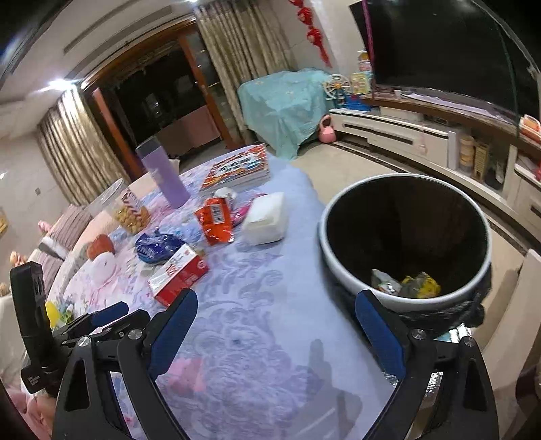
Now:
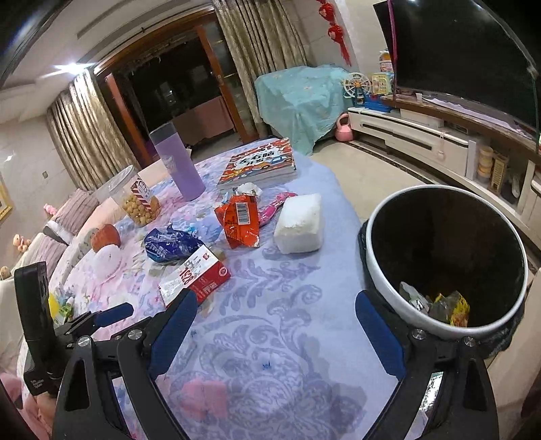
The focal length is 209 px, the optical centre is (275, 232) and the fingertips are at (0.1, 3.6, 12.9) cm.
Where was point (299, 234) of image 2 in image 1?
[261, 227]
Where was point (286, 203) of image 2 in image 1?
[254, 202]
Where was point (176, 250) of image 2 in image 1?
[163, 251]
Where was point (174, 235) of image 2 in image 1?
[160, 238]
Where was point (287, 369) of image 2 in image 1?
[253, 343]
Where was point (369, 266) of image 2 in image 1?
[323, 250]
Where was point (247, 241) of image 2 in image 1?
[223, 238]
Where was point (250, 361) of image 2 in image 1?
[223, 339]
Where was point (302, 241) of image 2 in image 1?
[265, 232]
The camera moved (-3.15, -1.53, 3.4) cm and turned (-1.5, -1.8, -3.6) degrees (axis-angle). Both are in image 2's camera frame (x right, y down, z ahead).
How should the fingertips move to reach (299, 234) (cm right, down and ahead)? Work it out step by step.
Match in image 1: (261, 227)
Lens distortion: small
Without the rotation = (261, 227) rotated by (1.5, 1.8, 3.6) degrees = (268, 221)
Disparity in x = 268 - 299 = -31 px
Pixels from centre = 268 - 275 = -7 px
Depth = (focal length * move right - pixels from centre * move ahead) / disparity = (209 * (-3.15) - (-7) * 3.4) / (-31) = (-658.35 - (-23.8)) / (-31) = -634.55 / (-31) = 20.5 cm
Right of the camera = (x - centre x) * depth / focal length = (299 - 275) * 20.5 / 209 = 2.4 cm
Down from the camera = (y - centre y) * depth / focal length = (234 - 232) * 20.5 / 209 = 0.2 cm
From the fingertips = (right, down, depth) - fingertips = (2.4, 0.2, 20.5) - (0.1, 3.6, 12.9) = (2.3, -3.4, 7.6) cm
Between the fingers? no
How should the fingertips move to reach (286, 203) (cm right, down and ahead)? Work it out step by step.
Match in image 1: (254, 202)
Lens distortion: small
Without the rotation = (254, 202) rotated by (1.5, 1.8, 3.6) degrees = (263, 195)
Disparity in x = 263 - 286 = -23 px
Pixels from centre = 263 - 275 = -12 px
Depth = (focal length * move right - pixels from centre * move ahead) / disparity = (209 * (-3.15) - (-12) * 3.4) / (-23) = (-658.35 - (-40.8)) / (-23) = -617.55 / (-23) = 26.8 cm
Right of the camera = (x - centre x) * depth / focal length = (286 - 275) * 26.8 / 209 = 1.4 cm
Down from the camera = (y - centre y) * depth / focal length = (203 - 232) * 26.8 / 209 = -3.7 cm
From the fingertips = (right, down, depth) - fingertips = (1.4, -3.7, 26.8) - (0.1, 3.6, 12.9) = (1.3, -7.3, 13.9) cm
Between the fingers? no
